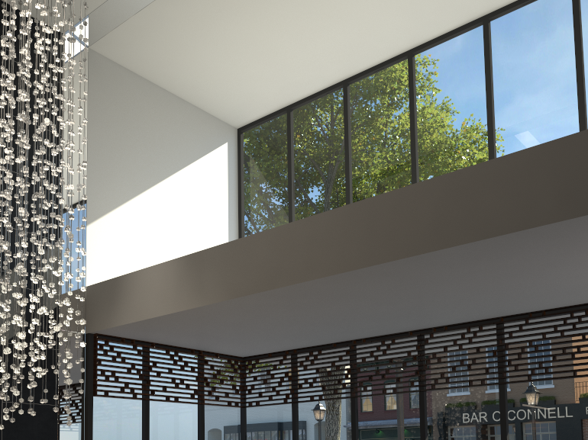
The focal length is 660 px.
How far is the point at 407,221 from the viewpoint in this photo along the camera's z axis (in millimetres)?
4655

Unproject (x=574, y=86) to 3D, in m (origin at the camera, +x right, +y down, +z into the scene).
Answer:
(2.61, -1.19, 6.69)

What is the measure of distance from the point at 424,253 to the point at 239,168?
17.1 feet

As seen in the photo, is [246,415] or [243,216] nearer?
[246,415]

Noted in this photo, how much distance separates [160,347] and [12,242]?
6.29ft

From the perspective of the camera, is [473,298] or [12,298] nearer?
[473,298]

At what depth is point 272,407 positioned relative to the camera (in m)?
7.93

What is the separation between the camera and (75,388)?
6515 mm

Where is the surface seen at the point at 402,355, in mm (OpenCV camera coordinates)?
(1168, 1420, 6992)

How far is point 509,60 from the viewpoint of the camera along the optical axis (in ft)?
23.7

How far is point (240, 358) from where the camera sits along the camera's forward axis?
836cm

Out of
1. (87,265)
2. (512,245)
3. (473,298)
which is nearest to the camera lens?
(512,245)

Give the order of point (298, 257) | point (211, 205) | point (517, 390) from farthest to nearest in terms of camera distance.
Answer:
point (211, 205), point (517, 390), point (298, 257)

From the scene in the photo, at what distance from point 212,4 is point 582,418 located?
5.33m

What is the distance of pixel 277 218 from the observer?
8.71 meters

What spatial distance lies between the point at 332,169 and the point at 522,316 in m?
3.06

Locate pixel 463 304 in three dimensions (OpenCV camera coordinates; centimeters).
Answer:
(151, 73, 586)

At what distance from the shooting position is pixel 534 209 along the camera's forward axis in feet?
13.5

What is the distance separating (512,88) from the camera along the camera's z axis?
23.3 feet

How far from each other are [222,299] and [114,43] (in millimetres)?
3575

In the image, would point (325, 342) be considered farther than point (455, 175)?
Yes

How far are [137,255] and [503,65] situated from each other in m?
4.31

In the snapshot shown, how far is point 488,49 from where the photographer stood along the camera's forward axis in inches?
291
